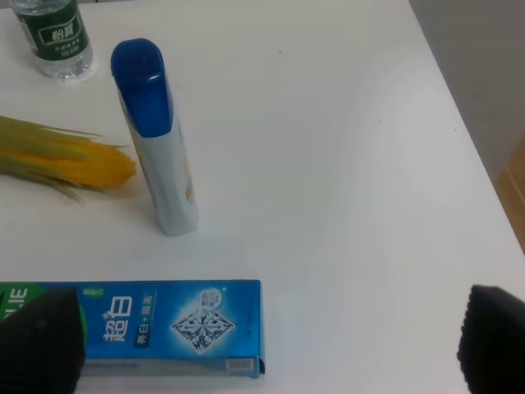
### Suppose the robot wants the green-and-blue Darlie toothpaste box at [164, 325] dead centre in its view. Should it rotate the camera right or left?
left

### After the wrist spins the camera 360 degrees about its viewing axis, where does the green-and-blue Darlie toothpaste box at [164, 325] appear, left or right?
left

